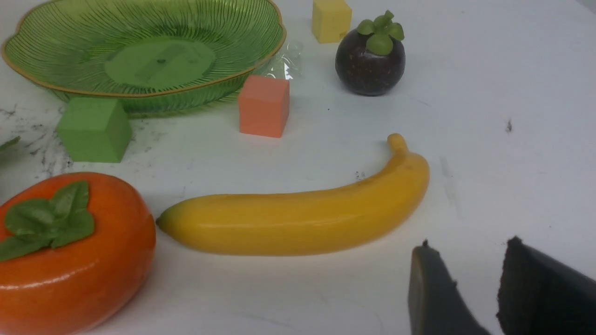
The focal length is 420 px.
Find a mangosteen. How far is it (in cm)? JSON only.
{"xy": [371, 54], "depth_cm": 37.1}
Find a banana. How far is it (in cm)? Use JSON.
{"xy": [313, 222], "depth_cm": 25.4}
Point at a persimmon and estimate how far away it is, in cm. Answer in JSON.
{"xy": [77, 248], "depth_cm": 19.9}
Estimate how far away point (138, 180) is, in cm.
31.6
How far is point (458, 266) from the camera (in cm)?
27.0
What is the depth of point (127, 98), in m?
0.33
